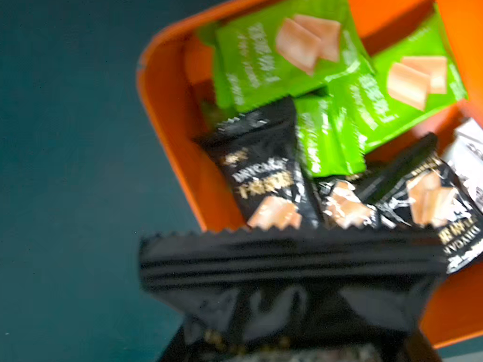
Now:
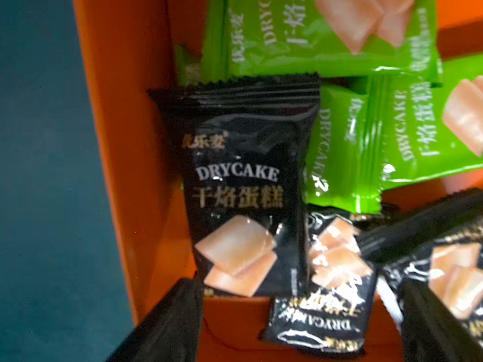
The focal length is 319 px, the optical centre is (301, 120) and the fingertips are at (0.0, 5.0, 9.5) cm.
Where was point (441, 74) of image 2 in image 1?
[371, 67]
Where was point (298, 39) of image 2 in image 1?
[272, 77]
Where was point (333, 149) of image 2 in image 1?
[319, 137]
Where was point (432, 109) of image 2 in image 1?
[379, 89]
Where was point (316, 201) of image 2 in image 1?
[319, 174]
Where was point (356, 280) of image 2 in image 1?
[366, 220]
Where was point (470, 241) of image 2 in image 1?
[430, 170]
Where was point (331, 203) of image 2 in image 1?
[330, 172]
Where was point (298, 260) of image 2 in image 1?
[316, 214]
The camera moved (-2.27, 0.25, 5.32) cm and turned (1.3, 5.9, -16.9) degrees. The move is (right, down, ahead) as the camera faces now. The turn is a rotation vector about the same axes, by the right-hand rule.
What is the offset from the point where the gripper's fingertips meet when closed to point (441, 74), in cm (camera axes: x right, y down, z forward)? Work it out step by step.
In image 1: (371, 67)
Lens distortion: small
Corrected for the turn = (371, 67) rotated by (-1.3, -5.9, 16.9) degrees = (349, 93)
Shift in x = 349 − 441 = -92 px
Pixels from centre = 349 − 301 = 48 px
Depth = (focal length × move right − pixels from centre × move ahead) / shift = (319 × (-2.27) − 48 × 5.32) / (-92) = (-724.13 − 255.36) / (-92) = -979.49 / (-92) = 10.6 cm
Right of the camera = (x − centre x) × depth / focal length = (441 − 301) × 10.6 / 319 = 4.7 cm
Down from the camera = (y − centre y) × depth / focal length = (74 − 120) × 10.6 / 319 = -1.5 cm
From the fingertips = (right, down, depth) − fingertips = (4.7, -1.5, 10.6) − (0.0, 5.0, 9.5) = (4.7, -6.5, 1.1) cm
Between the fingers? no
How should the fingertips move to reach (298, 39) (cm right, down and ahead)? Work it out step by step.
In image 1: (272, 77)
Lens distortion: small
Corrected for the turn = (272, 77) rotated by (-1.3, -5.9, 16.9) degrees = (252, 72)
Shift in x = 252 − 298 = -46 px
Pixels from centre = 252 − 301 = -49 px
Depth = (focal length × move right − pixels from centre × move ahead) / shift = (319 × (-2.27) − (-49) × 5.32) / (-46) = (-724.13 − (-260.68)) / (-46) = -463.45 / (-46) = 10.1 cm
Right of the camera ≈ -0.1 cm
Down from the camera ≈ -2.4 cm
From the fingertips = (right, down, depth) − fingertips = (-0.1, -2.4, 10.1) − (0.0, 5.0, 9.5) = (-0.1, -7.4, 0.6) cm
Between the fingers? no
